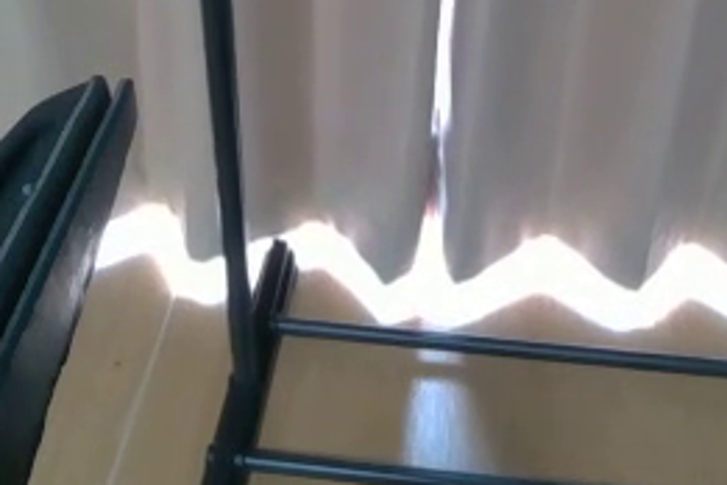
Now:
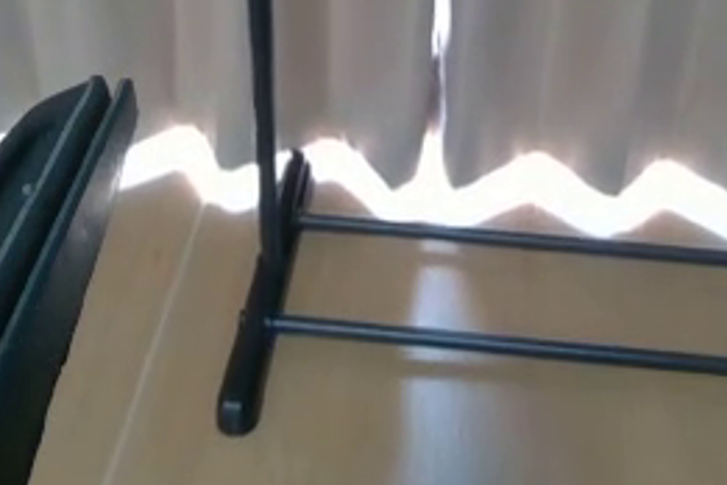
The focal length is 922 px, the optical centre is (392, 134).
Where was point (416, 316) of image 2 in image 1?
[411, 445]
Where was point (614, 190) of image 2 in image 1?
[634, 282]
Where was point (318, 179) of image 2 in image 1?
[304, 268]
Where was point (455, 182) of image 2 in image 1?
[456, 274]
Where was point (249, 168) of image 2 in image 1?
[218, 262]
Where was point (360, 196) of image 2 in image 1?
[351, 288]
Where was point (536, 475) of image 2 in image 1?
out of view
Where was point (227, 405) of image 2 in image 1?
out of view
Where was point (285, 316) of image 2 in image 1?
[259, 451]
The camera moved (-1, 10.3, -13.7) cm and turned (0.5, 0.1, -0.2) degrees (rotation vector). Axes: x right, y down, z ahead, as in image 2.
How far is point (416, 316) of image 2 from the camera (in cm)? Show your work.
Same point in image 1: (411, 445)
Lens distortion: small
With the camera's turn undone = (411, 445) rotated by (-0.5, -0.1, 0.2) degrees = (408, 454)
Disparity in y = 454 - 316 = 138 px
Pixels from centre = 454 - 134 = 320 px
Depth = (focal length * move down - pixels from centre * move ahead) / disparity = (922 * 10.3 - 320 * (-13.7)) / 138 = (9496.6 - (-4384)) / 138 = 13880.6 / 138 = 100.6 cm
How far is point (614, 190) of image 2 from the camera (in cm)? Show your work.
Same point in image 1: (634, 282)
Lens distortion: small
With the camera's turn undone = (634, 282) rotated by (-0.5, -0.1, 0.2) degrees = (632, 291)
Disparity in y = 291 - 190 = 101 px
Pixels from centre = 291 - 134 = 157 px
Depth = (focal length * move down - pixels from centre * move ahead) / disparity = (922 * 10.3 - 157 * (-13.7)) / 101 = (9496.6 - (-2150.9)) / 101 = 11647.5 / 101 = 115.3 cm
